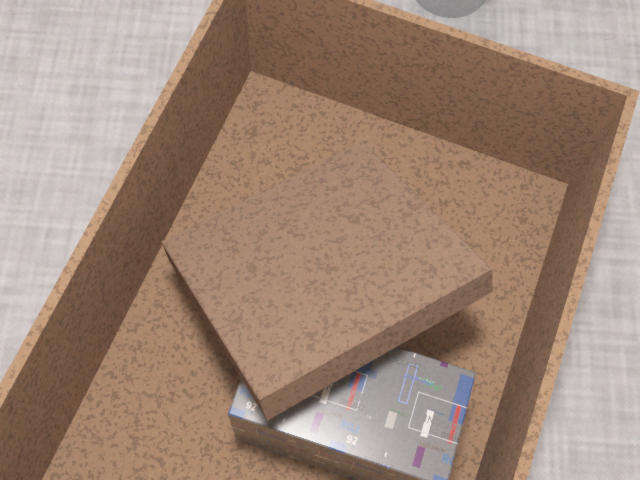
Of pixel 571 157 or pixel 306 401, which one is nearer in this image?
pixel 306 401

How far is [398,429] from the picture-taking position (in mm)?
463

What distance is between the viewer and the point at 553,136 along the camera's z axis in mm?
571

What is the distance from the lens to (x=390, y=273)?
1.519ft

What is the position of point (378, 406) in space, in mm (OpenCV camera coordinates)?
(32, 91, 468)

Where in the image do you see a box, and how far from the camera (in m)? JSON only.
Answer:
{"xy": [324, 275], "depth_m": 0.470}

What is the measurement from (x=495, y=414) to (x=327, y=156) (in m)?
0.214

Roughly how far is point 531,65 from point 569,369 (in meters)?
0.200

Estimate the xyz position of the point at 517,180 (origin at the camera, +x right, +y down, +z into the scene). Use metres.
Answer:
(0.142, -0.043, 0.615)

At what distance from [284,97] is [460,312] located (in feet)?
0.673

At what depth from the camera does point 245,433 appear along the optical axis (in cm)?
50.4

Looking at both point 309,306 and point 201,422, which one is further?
point 201,422

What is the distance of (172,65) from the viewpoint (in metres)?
0.647

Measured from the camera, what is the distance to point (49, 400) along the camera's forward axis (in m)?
0.487

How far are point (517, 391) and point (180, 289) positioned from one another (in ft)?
0.750

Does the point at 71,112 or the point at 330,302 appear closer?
the point at 330,302

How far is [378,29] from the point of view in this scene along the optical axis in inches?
21.31

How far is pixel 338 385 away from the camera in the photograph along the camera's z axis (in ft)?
1.547
